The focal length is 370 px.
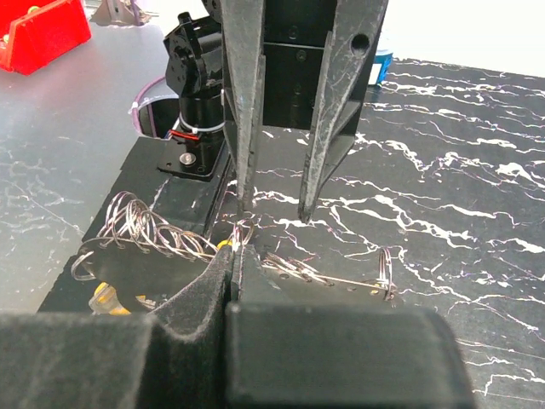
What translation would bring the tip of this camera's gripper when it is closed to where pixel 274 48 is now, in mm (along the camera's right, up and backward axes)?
(16, 99, -42)

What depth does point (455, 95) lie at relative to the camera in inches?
23.58

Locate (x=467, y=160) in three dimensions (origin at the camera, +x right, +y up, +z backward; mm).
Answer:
(257, 58, -499)

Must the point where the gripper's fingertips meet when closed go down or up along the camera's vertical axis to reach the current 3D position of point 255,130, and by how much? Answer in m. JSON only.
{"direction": "up", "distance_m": 0.052}

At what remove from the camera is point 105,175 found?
43.3cm

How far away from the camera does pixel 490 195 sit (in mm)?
461

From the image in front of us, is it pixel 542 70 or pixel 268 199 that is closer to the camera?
pixel 268 199

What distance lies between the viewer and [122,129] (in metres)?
0.489

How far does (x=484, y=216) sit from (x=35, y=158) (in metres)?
0.547

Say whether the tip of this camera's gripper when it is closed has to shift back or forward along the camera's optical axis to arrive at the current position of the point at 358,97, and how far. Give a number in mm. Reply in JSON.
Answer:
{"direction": "forward", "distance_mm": 51}

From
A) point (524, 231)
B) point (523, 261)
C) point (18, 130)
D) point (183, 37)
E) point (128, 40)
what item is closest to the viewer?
point (183, 37)

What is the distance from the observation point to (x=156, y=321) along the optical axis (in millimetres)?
36

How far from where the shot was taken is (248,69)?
16.3cm

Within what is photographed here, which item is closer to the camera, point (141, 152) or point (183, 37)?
point (183, 37)

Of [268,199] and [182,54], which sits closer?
[182,54]

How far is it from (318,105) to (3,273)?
35.2 centimetres

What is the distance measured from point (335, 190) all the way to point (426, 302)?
158 mm

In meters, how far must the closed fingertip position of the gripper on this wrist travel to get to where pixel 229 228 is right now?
0.253

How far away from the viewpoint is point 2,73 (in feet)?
1.826

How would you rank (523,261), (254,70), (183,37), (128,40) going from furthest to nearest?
1. (128,40)
2. (523,261)
3. (183,37)
4. (254,70)

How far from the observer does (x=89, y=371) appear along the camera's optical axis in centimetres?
2.9

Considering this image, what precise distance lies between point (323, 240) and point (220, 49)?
0.232m

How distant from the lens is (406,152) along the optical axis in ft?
1.642

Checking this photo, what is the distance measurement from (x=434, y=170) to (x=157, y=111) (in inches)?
15.13

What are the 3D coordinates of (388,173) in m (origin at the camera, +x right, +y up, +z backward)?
(0.146, 0.039, -0.472)

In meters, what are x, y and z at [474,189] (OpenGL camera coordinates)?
(0.249, 0.018, -0.466)

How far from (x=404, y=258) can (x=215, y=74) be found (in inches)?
11.14
